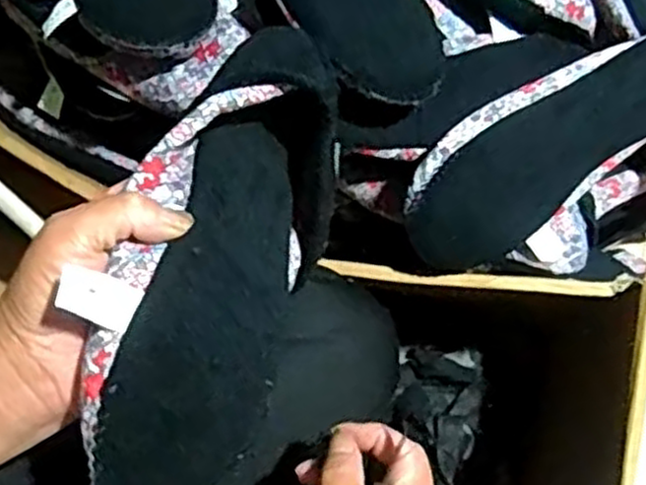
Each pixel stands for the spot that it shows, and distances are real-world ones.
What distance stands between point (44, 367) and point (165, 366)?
54mm

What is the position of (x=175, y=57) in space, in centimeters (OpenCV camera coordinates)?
(-10.0, -12.6, 53.4)

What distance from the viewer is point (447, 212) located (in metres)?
0.554

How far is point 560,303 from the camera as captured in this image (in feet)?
2.629

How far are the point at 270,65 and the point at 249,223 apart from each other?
0.079 meters

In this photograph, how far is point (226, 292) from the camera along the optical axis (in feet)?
1.201

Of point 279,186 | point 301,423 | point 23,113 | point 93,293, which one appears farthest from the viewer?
point 23,113

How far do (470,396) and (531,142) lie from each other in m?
0.310

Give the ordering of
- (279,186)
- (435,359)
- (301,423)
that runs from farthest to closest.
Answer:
(435,359)
(301,423)
(279,186)

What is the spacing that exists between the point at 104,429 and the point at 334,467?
117 millimetres

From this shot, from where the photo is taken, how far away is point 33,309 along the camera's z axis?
1.100 ft

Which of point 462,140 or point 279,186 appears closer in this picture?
point 279,186

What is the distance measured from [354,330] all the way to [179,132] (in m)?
0.203

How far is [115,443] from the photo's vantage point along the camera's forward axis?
0.325 metres

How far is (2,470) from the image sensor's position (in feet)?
1.415

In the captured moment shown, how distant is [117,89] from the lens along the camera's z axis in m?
0.560

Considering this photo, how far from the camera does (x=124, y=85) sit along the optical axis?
21.83 inches

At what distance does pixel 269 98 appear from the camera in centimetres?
38.4

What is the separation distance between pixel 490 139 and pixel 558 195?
72 millimetres

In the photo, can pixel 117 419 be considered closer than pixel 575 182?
Yes

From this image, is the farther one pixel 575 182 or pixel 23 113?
pixel 23 113

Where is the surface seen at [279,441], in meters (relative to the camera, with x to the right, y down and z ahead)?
(-0.027, 0.120, 0.459)

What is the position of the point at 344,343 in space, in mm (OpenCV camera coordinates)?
(14, 66, 498)
